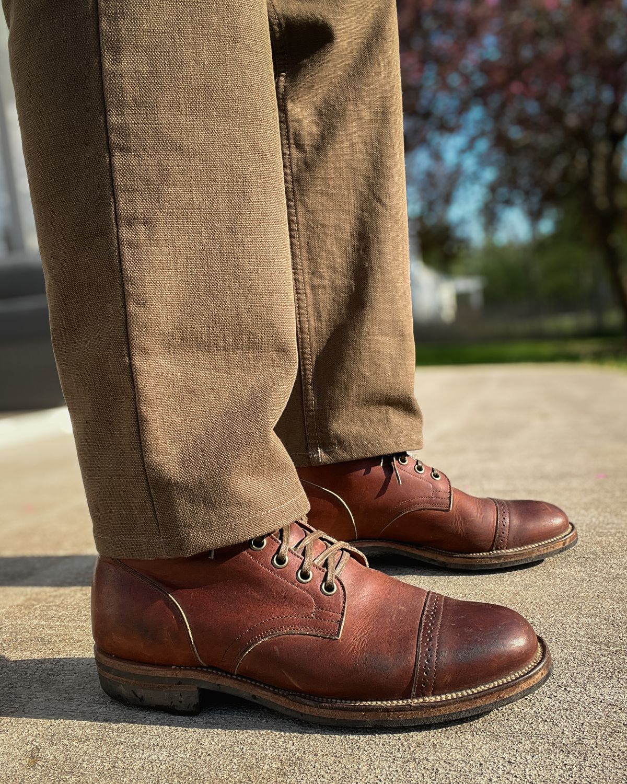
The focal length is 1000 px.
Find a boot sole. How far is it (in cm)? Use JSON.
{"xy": [307, 706], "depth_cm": 65.2}
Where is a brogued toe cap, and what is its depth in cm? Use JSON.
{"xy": [471, 645], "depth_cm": 65.0}
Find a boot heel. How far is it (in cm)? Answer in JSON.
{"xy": [153, 694], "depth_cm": 68.2}
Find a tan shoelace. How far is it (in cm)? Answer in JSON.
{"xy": [309, 556], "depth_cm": 68.5}
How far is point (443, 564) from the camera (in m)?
0.874
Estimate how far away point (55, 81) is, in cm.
63.8
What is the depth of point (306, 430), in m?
0.830
